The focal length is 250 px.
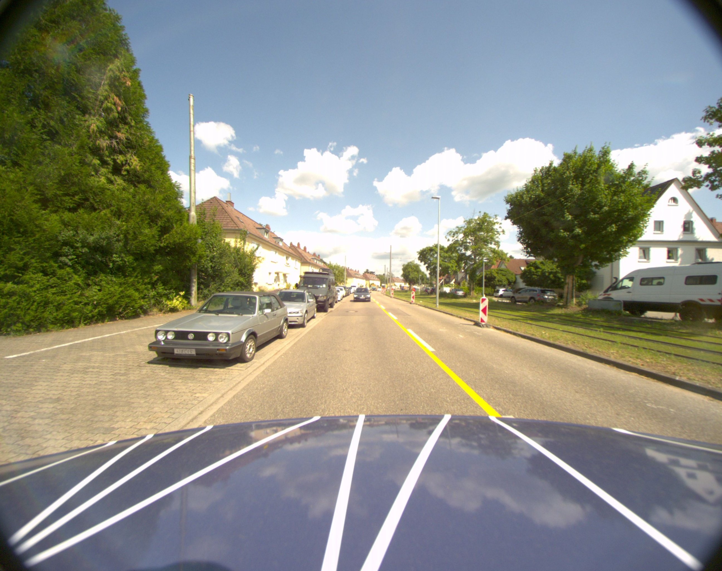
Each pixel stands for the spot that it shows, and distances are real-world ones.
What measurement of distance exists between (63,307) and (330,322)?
8.61 meters

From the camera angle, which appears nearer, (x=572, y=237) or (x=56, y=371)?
(x=56, y=371)

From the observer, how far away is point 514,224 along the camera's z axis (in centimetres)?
2241

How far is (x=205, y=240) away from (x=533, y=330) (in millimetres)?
16634

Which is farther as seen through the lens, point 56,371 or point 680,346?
point 680,346

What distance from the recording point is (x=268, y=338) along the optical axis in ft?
20.9

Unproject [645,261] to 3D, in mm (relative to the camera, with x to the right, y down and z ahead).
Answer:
(28745, -2689, 25777)

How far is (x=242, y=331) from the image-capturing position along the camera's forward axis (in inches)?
200

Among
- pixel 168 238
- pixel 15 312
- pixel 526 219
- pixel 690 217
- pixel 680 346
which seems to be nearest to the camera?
pixel 15 312

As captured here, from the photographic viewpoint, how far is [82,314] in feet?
25.0

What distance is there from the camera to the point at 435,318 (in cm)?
1317

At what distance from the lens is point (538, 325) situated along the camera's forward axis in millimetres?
11506

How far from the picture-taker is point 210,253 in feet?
47.7

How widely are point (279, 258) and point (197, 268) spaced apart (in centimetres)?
2180

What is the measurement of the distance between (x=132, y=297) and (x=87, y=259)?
1879 millimetres

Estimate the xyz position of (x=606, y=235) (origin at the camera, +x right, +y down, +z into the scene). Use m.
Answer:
(14.12, -3.05, 14.65)

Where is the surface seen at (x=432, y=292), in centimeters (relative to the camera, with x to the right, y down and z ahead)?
(1472, 98, 5313)

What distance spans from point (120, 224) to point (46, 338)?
4.86 meters

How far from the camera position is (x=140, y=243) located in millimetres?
9060

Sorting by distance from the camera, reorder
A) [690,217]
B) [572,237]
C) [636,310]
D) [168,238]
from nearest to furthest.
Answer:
[168,238] < [636,310] < [572,237] < [690,217]

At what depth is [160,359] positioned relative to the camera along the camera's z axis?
172 inches

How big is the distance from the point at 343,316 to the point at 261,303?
808cm

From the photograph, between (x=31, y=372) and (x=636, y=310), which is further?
(x=636, y=310)
